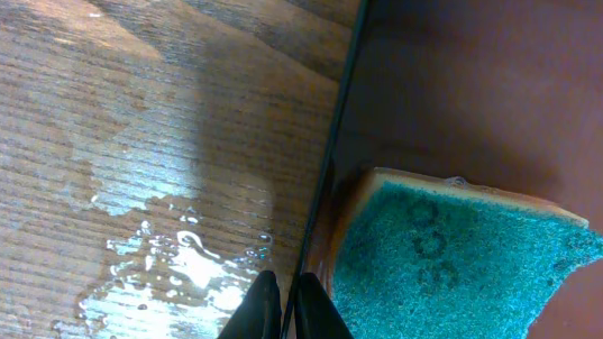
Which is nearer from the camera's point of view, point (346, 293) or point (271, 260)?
point (346, 293)

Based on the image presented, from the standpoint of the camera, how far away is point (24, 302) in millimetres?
127

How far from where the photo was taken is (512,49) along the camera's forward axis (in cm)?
12.0

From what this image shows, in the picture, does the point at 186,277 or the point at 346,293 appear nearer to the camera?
the point at 346,293

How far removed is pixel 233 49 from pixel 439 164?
80 mm

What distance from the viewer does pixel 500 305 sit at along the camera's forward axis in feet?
0.328

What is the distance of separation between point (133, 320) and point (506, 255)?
125mm

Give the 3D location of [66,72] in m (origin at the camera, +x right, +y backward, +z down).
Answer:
(-0.077, -0.116, -0.032)

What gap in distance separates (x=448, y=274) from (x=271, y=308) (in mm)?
49

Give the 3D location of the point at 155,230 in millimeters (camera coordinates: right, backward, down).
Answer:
(-52, -127, 22)

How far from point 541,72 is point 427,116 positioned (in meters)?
0.040

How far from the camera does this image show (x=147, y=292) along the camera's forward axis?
0.429 ft

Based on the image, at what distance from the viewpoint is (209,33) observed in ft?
0.386

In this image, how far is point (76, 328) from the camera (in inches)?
5.14

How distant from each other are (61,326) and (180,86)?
9.8cm

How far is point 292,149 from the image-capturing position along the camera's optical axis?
0.415 feet

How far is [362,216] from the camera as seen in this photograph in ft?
0.325

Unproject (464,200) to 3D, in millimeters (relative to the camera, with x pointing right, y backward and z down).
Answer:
(42, -97, 8)

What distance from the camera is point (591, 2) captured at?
118mm

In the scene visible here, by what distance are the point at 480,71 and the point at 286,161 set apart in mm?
71
